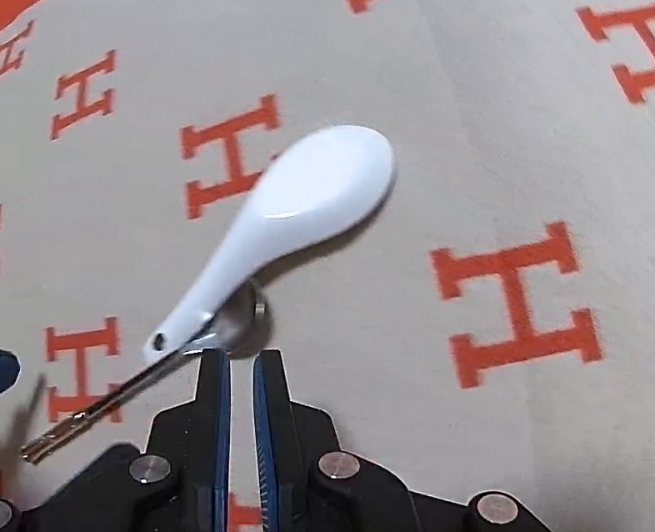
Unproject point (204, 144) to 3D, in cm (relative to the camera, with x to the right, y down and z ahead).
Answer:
(-5.1, -5.1, 20.6)

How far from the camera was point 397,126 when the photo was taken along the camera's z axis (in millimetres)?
179

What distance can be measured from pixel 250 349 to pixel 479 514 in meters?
0.117

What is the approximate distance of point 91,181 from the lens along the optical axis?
0.740 ft

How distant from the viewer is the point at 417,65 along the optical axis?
182mm

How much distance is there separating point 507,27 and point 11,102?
29.3 cm

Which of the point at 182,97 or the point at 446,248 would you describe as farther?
the point at 182,97

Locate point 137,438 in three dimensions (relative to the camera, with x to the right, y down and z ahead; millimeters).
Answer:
(-72, 69, 182)

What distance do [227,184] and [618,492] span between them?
178 millimetres

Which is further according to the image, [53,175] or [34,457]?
[53,175]

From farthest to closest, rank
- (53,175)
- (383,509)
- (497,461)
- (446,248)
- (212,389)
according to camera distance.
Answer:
(53,175) → (446,248) → (497,461) → (212,389) → (383,509)

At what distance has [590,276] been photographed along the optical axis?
0.475 feet

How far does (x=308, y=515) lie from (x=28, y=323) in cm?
20.2

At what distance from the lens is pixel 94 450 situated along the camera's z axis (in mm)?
188

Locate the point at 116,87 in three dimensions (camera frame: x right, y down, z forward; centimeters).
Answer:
(-10.7, -9.3, 23.6)

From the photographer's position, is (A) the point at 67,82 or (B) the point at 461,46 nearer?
(B) the point at 461,46

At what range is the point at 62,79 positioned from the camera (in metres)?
0.257

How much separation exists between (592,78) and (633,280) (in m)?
0.072

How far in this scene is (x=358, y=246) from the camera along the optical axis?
6.81 inches

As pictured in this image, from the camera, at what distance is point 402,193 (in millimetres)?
172

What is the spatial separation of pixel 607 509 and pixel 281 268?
13.8 centimetres

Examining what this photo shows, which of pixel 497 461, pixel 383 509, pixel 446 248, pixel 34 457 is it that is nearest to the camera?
pixel 383 509

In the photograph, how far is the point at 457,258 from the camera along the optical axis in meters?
0.161
